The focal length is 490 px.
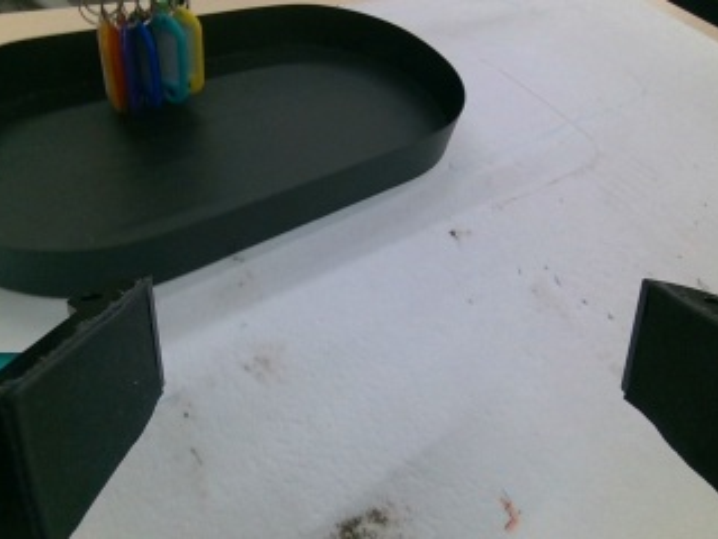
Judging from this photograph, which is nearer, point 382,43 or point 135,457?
point 135,457

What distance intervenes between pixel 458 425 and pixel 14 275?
0.183 meters

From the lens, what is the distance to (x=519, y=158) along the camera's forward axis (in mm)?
321

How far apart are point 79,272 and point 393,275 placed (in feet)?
0.444

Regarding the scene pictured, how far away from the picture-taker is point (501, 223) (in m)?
0.277

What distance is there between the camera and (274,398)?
187 millimetres

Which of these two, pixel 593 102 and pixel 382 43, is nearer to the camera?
pixel 382 43

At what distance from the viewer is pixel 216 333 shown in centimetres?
19.9

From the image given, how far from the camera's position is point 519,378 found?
216 mm

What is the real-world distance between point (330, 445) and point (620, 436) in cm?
12.4

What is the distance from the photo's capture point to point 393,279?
0.775 feet

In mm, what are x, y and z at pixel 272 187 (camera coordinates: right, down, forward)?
(-46, -43, 256)

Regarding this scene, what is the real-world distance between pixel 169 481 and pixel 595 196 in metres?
0.287

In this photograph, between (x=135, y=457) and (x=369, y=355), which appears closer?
(x=135, y=457)

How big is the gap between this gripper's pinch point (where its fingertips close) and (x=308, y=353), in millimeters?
96

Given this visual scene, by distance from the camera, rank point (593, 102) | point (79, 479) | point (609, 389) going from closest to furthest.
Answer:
1. point (79, 479)
2. point (609, 389)
3. point (593, 102)

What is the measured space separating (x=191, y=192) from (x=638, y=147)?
31.7cm

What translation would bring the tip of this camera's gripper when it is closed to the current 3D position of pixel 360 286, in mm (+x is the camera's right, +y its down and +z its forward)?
(-6, 0, 116)

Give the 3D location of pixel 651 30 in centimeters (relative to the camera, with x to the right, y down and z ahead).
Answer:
(31.0, -25.4, 52.3)

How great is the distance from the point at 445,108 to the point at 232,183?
157 millimetres

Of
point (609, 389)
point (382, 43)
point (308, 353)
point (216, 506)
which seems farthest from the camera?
point (382, 43)

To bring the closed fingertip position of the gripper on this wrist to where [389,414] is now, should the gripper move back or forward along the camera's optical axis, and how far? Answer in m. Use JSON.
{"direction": "forward", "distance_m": 0.079}

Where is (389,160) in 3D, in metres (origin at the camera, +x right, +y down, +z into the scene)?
(0.016, -0.056, 0.253)

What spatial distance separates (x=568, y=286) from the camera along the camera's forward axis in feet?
0.845

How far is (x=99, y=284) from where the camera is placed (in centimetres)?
19.1

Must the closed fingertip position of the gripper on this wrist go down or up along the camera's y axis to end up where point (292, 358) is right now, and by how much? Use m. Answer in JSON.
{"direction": "down", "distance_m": 0.029}

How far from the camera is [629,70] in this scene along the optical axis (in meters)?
0.444
